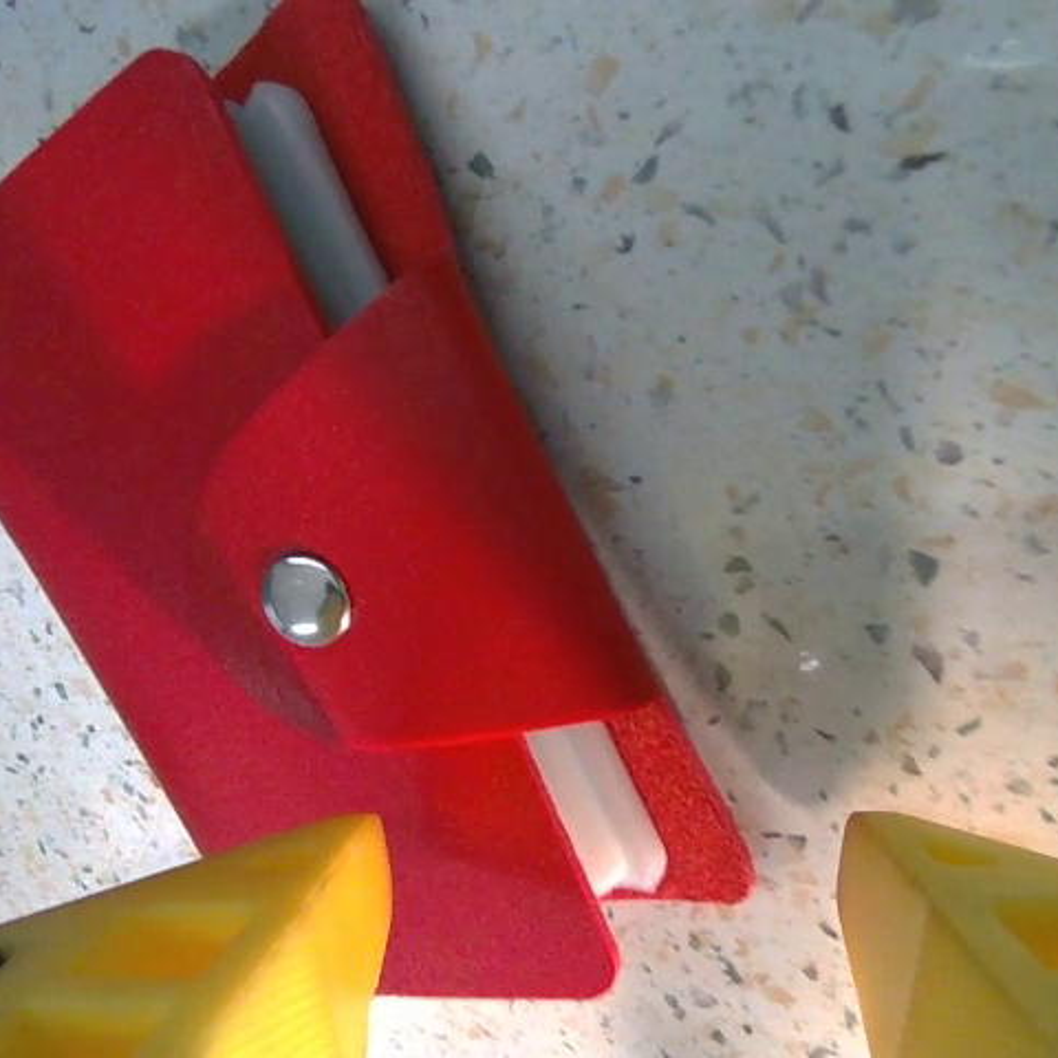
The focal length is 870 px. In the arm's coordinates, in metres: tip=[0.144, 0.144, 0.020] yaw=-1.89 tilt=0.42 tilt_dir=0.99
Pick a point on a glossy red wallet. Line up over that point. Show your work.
Glossy red wallet: at (115, 342)
Going straight down, the gripper lands at: (628, 834)
Offset right in the picture ≈ -0.056 m
Offset up in the picture ≈ 0.053 m
Picture right, in the arm's axes = (cos(yaw), sin(yaw)) = (cos(-1.89), sin(-1.89)) = (-0.314, -0.949)
Picture up, in the arm's axes = (-sin(yaw), cos(yaw)) = (0.949, -0.314)
Move = offset right · picture right + offset up · picture up = -0.056 · (-0.314, -0.949) + 0.053 · (0.949, -0.314) = (0.068, 0.037) m
Goal = tip + move = (0.144, 0.144) + (0.068, 0.037) = (0.212, 0.181) m
Distance to move = √(0.068² + 0.037²) = 0.077 m
Lined up before moving (within 0.02 m)? 0.077 ≥ 0.02, so no
